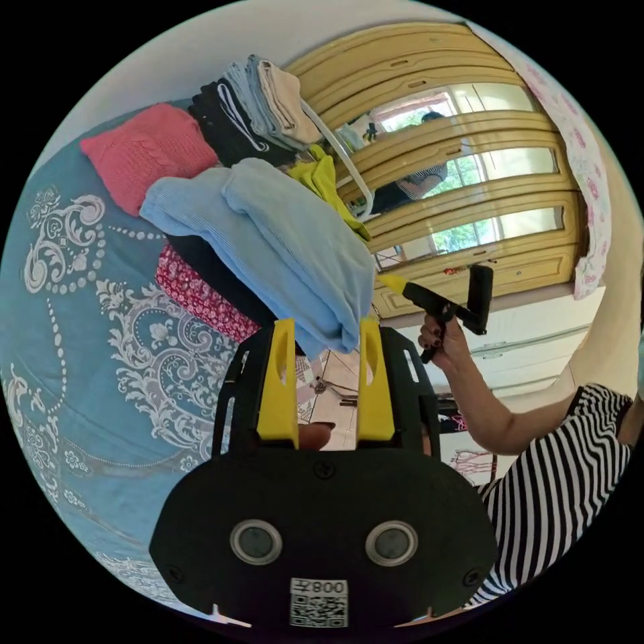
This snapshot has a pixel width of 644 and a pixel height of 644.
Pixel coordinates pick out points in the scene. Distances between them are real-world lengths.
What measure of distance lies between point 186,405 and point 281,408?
1.208ft

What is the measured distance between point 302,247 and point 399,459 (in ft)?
0.899

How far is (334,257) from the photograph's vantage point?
1.110 ft

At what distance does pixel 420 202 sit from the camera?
0.817 m

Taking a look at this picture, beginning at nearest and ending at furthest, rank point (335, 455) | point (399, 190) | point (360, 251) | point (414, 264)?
point (335, 455), point (360, 251), point (399, 190), point (414, 264)

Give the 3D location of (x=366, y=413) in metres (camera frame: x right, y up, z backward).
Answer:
(0.016, -0.033, -0.068)

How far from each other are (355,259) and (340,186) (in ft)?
2.219

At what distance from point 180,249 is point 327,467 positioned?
1.014 ft

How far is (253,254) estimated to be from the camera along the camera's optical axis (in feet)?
0.722

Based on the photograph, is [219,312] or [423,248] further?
[423,248]

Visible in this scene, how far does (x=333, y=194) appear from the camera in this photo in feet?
1.768

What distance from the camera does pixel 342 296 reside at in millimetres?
313

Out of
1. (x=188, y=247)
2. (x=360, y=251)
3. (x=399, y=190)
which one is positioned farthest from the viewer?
(x=399, y=190)

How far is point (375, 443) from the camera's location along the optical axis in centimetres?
6.0

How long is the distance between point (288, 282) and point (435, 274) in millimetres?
1233

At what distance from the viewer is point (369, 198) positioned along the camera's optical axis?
2.643 feet

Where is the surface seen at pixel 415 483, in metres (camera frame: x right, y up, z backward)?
(0.027, -0.047, -0.041)

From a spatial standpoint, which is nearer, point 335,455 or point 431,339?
point 335,455

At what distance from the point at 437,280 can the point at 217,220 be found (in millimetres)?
1368

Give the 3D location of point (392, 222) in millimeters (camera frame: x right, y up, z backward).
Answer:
(388, 611, -948)

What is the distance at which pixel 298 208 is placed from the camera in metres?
0.277

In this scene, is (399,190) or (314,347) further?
(399,190)

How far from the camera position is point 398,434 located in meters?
0.062
